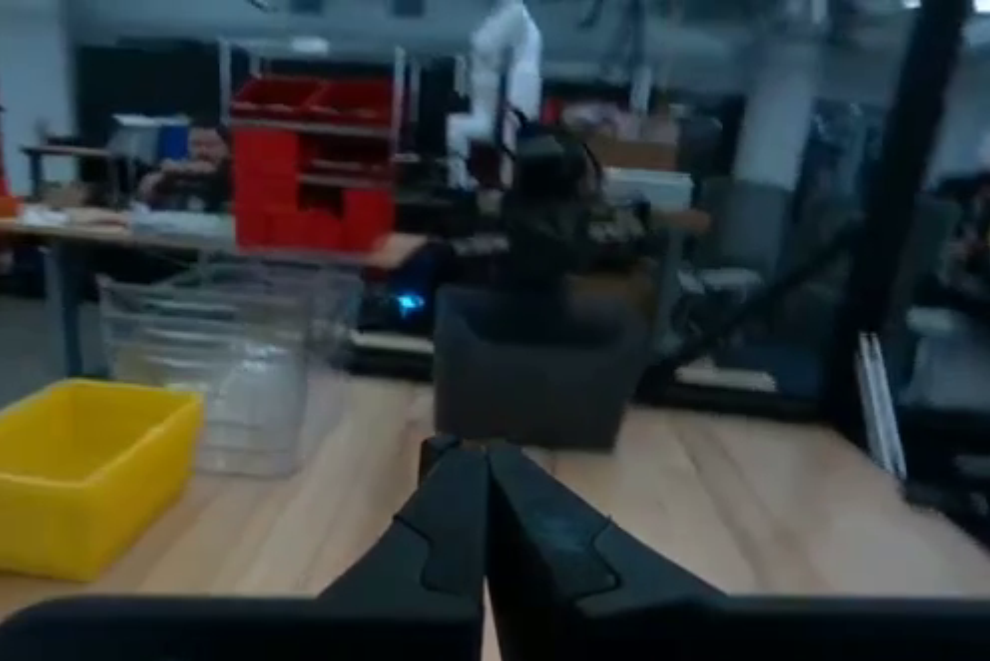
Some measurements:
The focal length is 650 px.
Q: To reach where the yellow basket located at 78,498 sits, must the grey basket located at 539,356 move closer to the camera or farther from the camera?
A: closer
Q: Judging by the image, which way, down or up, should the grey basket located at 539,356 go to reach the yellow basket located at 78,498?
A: down
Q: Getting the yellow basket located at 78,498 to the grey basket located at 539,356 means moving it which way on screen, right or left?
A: right
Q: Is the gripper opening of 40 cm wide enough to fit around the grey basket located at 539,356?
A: yes
